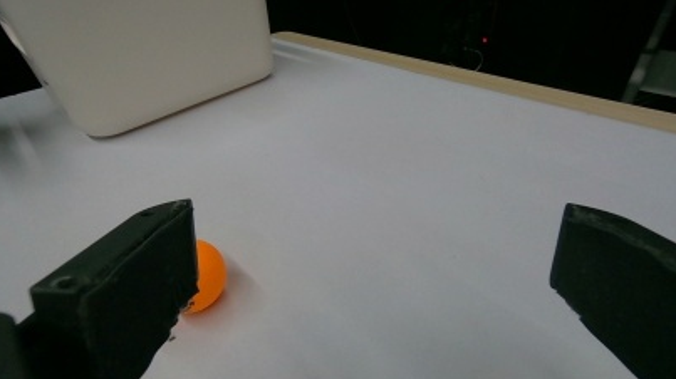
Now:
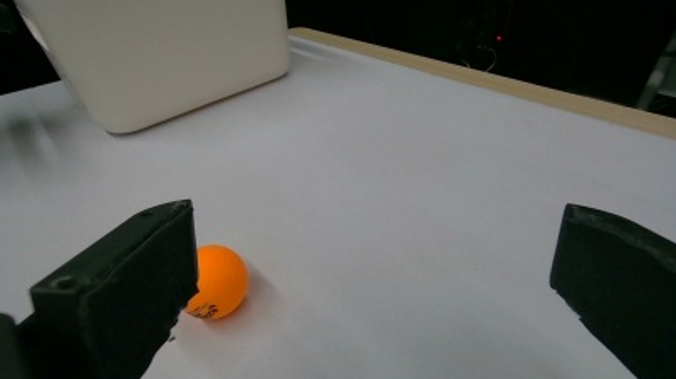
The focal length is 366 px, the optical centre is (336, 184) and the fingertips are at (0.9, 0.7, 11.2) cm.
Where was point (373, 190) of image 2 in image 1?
[358, 186]
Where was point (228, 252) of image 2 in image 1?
[208, 246]
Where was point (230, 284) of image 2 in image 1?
[210, 278]
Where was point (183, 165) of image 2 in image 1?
[167, 166]
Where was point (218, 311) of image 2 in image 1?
[195, 304]
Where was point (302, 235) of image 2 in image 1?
[284, 231]
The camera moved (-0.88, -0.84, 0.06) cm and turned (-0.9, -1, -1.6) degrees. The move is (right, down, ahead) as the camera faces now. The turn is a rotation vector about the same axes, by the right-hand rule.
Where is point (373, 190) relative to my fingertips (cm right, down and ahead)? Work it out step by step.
In image 1: (358, 186)
Lens distortion: small
Corrected for the turn = (358, 186) rotated by (0.9, 1, 1.6) degrees = (364, 181)
Disparity in x = 364 - 373 = -9 px, too small to triangulate
Depth by eye ~ 28.4 cm
Right of the camera = (x - centre x) * depth / focal length = (373 - 336) * 28.4 / 366 = 2.9 cm
Down from the camera = (y - centre y) * depth / focal length = (190 - 184) * 28.4 / 366 = 0.5 cm
From the fingertips = (right, down, depth) - fingertips = (2.9, 0.5, 28.4) - (0.9, 0.7, 11.2) = (2.0, -0.2, 17.2) cm
Would the fingertips close on that exact spot? no
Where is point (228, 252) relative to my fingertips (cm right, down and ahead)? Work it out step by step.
In image 1: (208, 246)
Lens distortion: small
Corrected for the turn = (208, 246) rotated by (0.9, 1, 1.6) degrees = (214, 236)
Disparity in y = 236 - 252 = -16 px
Pixels from centre = 236 - 184 = 52 px
Depth = (focal length * move down - pixels from centre * move ahead) / disparity = (366 * (-0.84) - 52 * 0.06) / (-16) = (-307.44 - 3.12) / (-16) = -310.56 / (-16) = 19.4 cm
Right of the camera = (x - centre x) * depth / focal length = (228 - 336) * 19.4 / 366 = -5.7 cm
Down from the camera = (y - centre y) * depth / focal length = (252 - 184) * 19.4 / 366 = 3.6 cm
From the fingertips = (right, down, depth) - fingertips = (-5.7, 3.6, 19.4) - (0.9, 0.7, 11.2) = (-6.6, 2.9, 8.2) cm
Would the fingertips close on that exact spot? no
